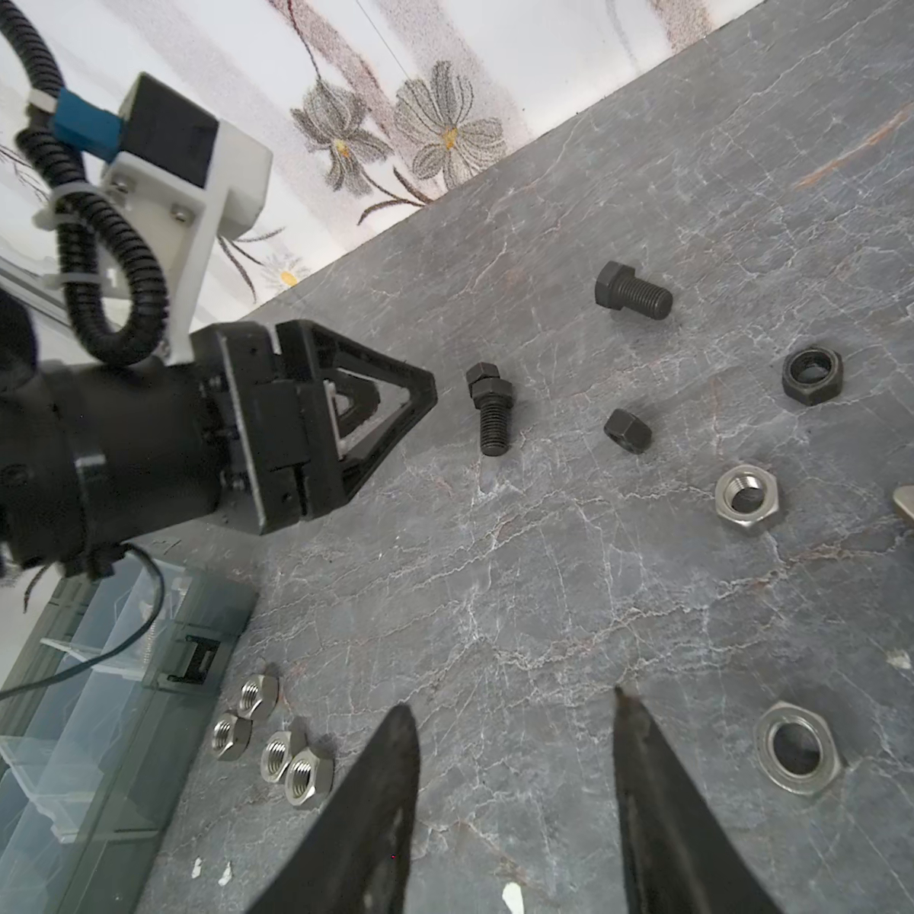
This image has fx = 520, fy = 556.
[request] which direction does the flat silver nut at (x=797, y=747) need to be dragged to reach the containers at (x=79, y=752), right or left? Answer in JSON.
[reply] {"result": "left"}
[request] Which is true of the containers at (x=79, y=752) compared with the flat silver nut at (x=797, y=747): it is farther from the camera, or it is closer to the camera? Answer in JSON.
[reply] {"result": "farther"}
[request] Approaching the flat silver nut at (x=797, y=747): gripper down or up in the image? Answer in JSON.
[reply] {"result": "down"}
